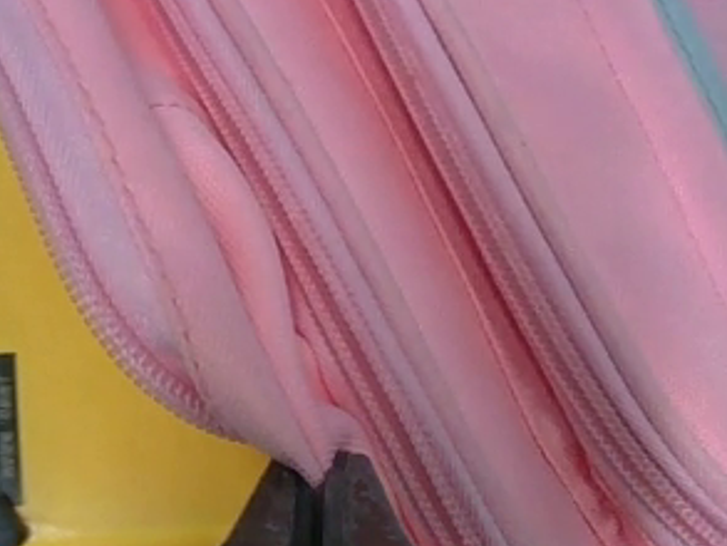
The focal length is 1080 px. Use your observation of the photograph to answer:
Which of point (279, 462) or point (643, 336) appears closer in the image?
point (279, 462)

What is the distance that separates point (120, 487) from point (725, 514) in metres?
0.12

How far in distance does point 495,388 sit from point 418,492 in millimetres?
22

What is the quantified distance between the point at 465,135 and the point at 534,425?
4.8 cm

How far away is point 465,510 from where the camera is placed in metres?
0.16

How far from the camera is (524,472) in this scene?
0.17 metres

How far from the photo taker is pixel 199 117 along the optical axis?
16.8 cm

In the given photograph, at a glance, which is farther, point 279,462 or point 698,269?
point 698,269

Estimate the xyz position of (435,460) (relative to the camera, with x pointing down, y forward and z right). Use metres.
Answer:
(0.028, 0.157, 0.010)

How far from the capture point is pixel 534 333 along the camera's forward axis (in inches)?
6.75

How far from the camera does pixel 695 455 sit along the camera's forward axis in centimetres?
16.6

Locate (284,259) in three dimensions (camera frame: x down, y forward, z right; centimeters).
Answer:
(-0.2, 16.4, -1.2)

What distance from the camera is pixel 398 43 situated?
0.18 meters

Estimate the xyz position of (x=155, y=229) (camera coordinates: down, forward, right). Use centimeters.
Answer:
(-0.6, 14.7, -2.9)

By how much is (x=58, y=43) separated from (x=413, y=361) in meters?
0.07

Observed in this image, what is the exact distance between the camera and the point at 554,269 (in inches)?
6.70

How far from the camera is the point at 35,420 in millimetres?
217

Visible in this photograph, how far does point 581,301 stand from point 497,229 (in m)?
0.02

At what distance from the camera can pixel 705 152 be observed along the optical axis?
0.19 m

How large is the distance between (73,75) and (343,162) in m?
0.04
